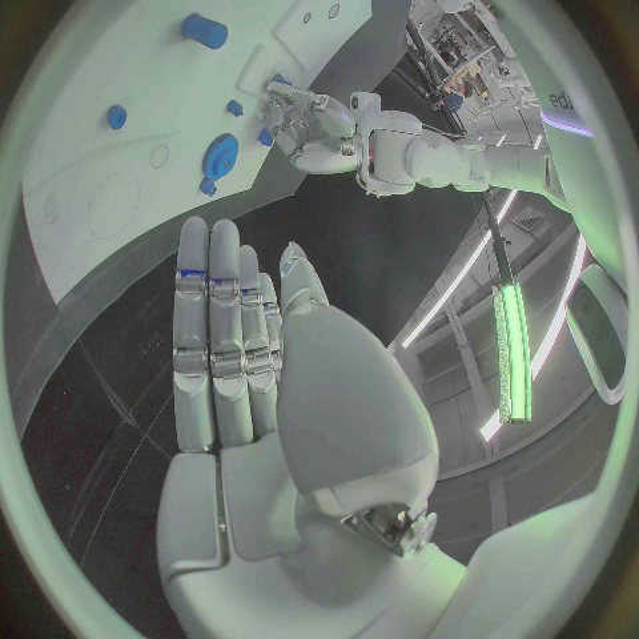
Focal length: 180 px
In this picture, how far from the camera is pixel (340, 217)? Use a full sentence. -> Pixel (340, 217) sits 1.092 meters from the camera.
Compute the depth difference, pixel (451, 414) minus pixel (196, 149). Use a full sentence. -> The depth of pixel (451, 414) exceeds that of pixel (196, 149) by 2.064 meters.
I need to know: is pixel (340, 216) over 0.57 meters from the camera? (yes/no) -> yes
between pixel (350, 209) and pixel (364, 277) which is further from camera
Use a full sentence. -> Between pixel (350, 209) and pixel (364, 277), the more distant from the lens is pixel (364, 277).
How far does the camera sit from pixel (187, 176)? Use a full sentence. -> The distance from the camera to pixel (187, 176) comes out to 0.176 meters.
